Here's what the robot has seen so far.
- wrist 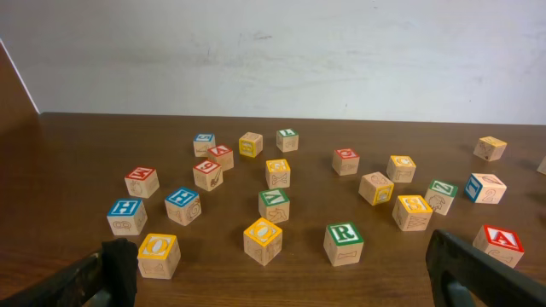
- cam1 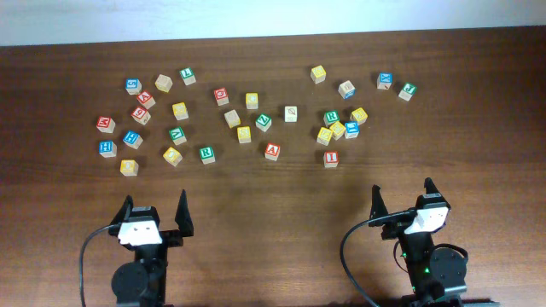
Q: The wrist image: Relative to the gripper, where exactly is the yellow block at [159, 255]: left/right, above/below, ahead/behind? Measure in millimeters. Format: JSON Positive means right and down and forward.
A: {"right_mm": -108, "down_mm": 131, "forward_mm": 124}
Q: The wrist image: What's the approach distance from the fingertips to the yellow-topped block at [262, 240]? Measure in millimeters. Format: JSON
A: {"value_mm": 143}
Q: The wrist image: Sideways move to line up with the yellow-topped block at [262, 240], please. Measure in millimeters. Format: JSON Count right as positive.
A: {"right_mm": -10}
